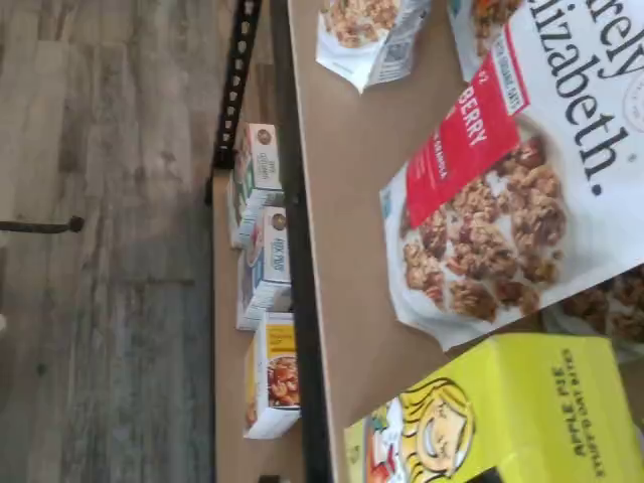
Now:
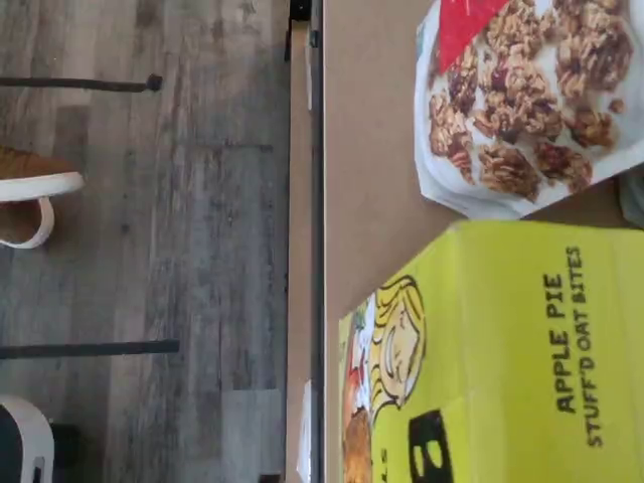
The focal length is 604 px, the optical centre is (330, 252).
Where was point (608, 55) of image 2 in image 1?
[549, 222]
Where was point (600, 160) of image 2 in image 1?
[545, 291]
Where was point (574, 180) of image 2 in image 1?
[524, 306]
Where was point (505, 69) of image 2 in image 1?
[470, 229]
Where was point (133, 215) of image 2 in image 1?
[50, 355]
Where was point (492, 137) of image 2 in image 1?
[462, 275]
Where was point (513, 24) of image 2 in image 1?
[475, 198]
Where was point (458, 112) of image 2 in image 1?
[431, 257]
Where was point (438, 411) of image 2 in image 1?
[494, 467]
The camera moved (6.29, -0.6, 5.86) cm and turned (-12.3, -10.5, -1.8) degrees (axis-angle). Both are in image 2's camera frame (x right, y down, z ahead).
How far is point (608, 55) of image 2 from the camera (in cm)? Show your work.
Same point in image 1: (549, 222)
Lens distortion: small
Corrected for the turn = (549, 222) rotated by (12.3, 10.5, 1.8) degrees = (699, 89)
Disparity in x = 699 − 608 = 91 px
Pixels from centre = 699 − 330 = 369 px
Depth = (focal length × move right − pixels from centre × move ahead) / disparity = (604 × 6.29 − 369 × 5.86) / 91 = (3799.16 − 2162.34) / 91 = 1636.82 / 91 = 18.0 cm
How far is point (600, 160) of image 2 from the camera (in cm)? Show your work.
Same point in image 1: (545, 291)
Lens distortion: small
Corrected for the turn = (545, 291) rotated by (12.3, 10.5, 1.8) degrees = (684, 167)
Disparity in x = 684 − 600 = 84 px
Pixels from centre = 684 − 330 = 354 px
Depth = (focal length × move right − pixels from centre × move ahead) / disparity = (604 × 6.29 − 354 × 5.86) / 84 = (3799.16 − 2074.44) / 84 = 1724.72 / 84 = 20.5 cm
